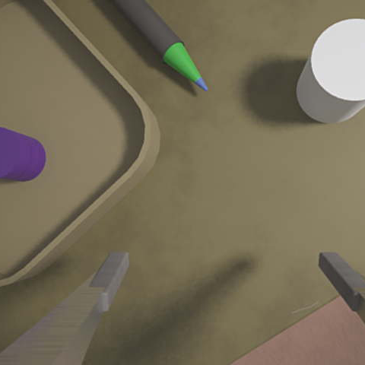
(1) How far is the spot at pixel <305, 269> from me, looking through this camera? A rough figure will do. Reply in plain English.
Solution: The depth at the spot at pixel <305, 269> is 20cm.
(2) I want to know how far the tray seen at <55, 110> is from the camera. A rough figure will do. Reply in plain English.
Solution: The tray seen at <55, 110> sits 23cm from the camera.
(3) The spot at pixel <360, 30> vs the spot at pixel <125, 135>, which is nearer the lens? Reply in plain English.
Solution: Between the spot at pixel <125, 135> and the spot at pixel <360, 30>, the nearer to the camera turns out to be the spot at pixel <360, 30>.
(4) If I'm looking through this camera, how far away is the cylinder seen at <8, 155>? A rough figure will do. Reply in plain English.
Solution: The depth at the cylinder seen at <8, 155> is 21cm.
